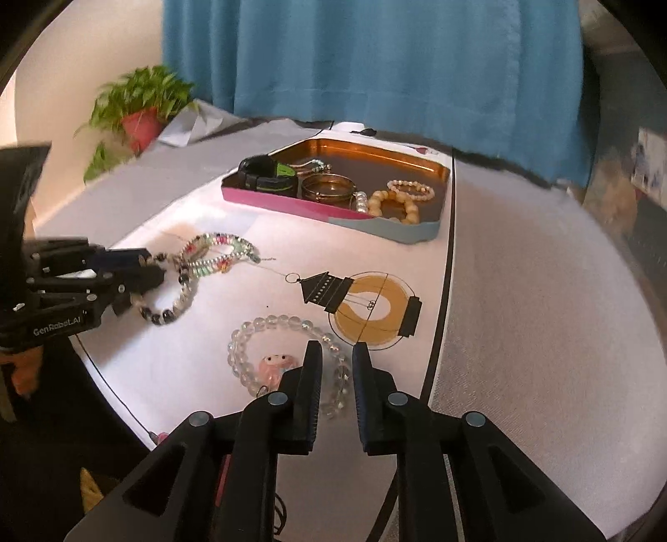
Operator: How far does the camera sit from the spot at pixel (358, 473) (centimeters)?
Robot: Around 9 centimeters.
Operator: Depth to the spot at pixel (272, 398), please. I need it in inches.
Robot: Around 3 inches.
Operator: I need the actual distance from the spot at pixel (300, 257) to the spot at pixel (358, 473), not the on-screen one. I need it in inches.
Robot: It's about 6 inches.
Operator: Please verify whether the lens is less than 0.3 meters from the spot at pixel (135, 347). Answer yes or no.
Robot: Yes
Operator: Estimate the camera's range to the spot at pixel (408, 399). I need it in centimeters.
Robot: Depth: 7 centimeters.
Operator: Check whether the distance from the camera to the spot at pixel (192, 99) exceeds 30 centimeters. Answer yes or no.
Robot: Yes
